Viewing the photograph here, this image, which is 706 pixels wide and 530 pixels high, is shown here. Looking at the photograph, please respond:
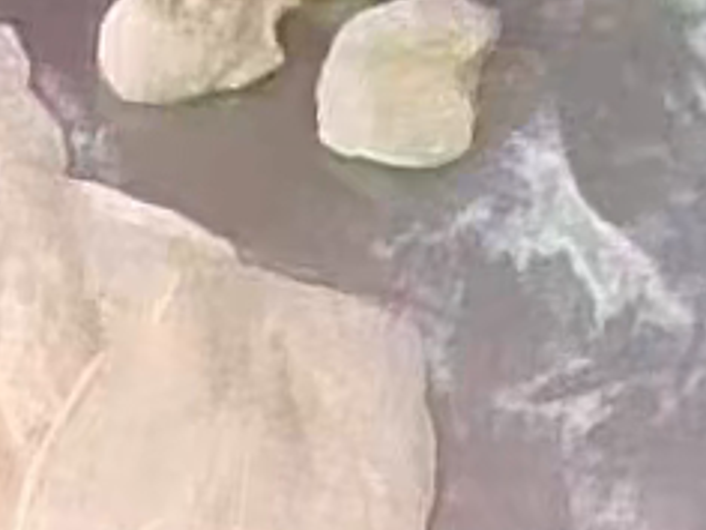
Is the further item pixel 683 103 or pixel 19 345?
pixel 683 103

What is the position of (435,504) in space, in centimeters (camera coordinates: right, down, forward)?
(2.2, 6.3, 48.0)

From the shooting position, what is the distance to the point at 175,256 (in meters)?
0.509

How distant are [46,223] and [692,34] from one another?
0.677 feet

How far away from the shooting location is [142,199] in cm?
52.2

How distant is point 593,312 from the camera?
0.514m

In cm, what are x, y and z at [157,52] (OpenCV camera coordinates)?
(-5.8, -6.3, 52.8)

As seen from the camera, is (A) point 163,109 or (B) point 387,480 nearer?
(B) point 387,480

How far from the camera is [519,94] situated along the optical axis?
1.797 ft

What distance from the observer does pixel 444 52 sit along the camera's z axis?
524 millimetres

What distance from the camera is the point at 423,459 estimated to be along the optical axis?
485 mm

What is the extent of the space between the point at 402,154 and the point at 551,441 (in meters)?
0.096

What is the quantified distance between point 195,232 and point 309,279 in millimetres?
36

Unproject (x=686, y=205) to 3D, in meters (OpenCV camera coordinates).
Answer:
(0.096, -0.017, 0.533)

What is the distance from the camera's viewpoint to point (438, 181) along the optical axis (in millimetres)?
531

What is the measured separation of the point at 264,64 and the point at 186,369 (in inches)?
4.01

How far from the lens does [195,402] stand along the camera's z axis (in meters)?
0.485

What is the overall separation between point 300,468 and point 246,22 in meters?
0.139

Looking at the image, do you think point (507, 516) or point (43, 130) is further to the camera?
point (43, 130)

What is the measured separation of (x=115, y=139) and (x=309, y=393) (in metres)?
0.102

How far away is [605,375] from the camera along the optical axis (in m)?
0.504
